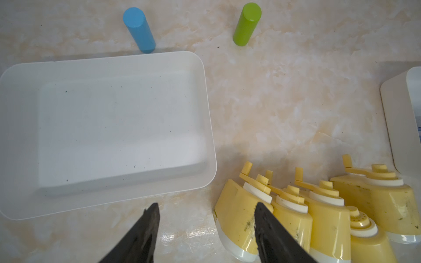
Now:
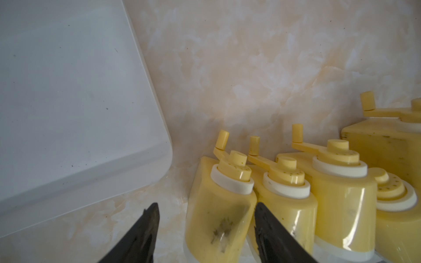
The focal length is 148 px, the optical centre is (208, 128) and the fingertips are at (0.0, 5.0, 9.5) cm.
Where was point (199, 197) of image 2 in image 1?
[236, 200]
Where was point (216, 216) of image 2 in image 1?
[249, 212]
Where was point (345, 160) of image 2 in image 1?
[329, 193]
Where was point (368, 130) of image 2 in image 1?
[347, 181]
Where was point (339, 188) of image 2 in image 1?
[326, 211]
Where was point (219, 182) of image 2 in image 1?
[251, 191]
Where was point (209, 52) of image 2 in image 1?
[243, 108]
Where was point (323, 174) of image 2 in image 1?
[316, 201]
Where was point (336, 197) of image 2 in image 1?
[324, 216]
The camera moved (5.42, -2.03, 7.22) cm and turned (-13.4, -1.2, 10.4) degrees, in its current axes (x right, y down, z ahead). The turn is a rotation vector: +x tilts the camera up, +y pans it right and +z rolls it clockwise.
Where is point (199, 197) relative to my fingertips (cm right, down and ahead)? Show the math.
Match in image 1: (236, 200)
Lens distortion: small
With the camera's turn undone = (236, 200) rotated by (13.4, 1.2, -10.4) degrees = (246, 155)
Parallax in x = 246 - 199 = 47 px
Pixels from centre = 246 - 208 = 38 px
Depth = (focal length · move right - pixels from centre · move ahead) / parallax = (148 · 5.42 - 38 · 7.22) / 47 = (802.16 - 274.36) / 47 = 527.8 / 47 = 11.2 cm
Right of the camera ≈ -0.7 cm
Down from the camera ≈ 4.9 cm
Offset = (right, down, depth) - fingertips = (-0.7, 4.9, 11.2) - (0.0, 5.0, 9.5) = (-0.7, -0.1, 1.7) cm
Between the fingers? no
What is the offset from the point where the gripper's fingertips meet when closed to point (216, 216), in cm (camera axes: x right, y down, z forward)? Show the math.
Match in image 1: (249, 212)
Lens distortion: small
With the camera's turn undone = (249, 212) rotated by (13.4, 1.2, -10.4) degrees = (259, 164)
Parallax in y = 164 - 216 = -52 px
Pixels from centre = 164 - 128 = 36 px
Depth = (focal length · move down - pixels from centre · move ahead) / parallax = (148 · (-2.03) - 36 · 7.22) / (-52) = (-300.44 - 259.92) / (-52) = -560.36 / (-52) = 10.8 cm
Right of the camera ≈ 0.6 cm
Down from the camera ≈ 6.0 cm
Offset = (right, down, depth) - fingertips = (0.6, 6.0, 10.8) - (0.0, 5.0, 9.5) = (0.6, 1.0, 1.3) cm
Between the fingers? maybe
